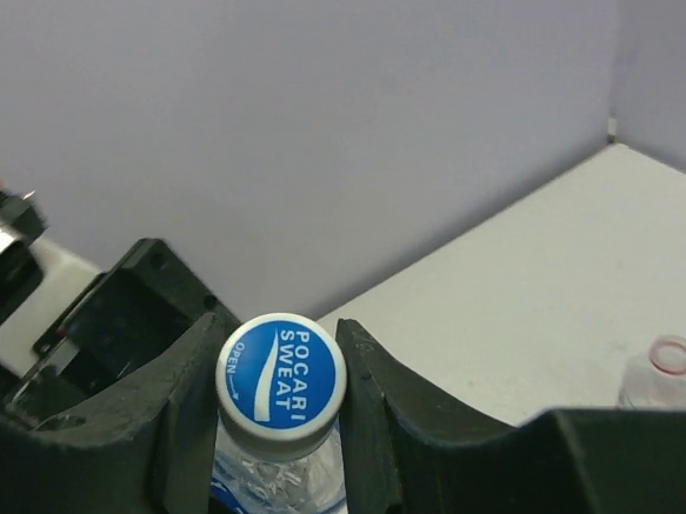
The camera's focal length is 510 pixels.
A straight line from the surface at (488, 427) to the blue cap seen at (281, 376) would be 0.051 m long.
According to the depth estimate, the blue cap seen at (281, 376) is 0.112 m from the camera.
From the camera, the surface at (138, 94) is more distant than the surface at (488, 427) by 0.439 m.
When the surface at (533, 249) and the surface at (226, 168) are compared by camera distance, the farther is the surface at (533, 249).
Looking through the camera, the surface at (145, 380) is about 0.091 m away.
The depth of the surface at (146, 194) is 0.575 m.
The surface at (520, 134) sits 0.809 m from the camera.
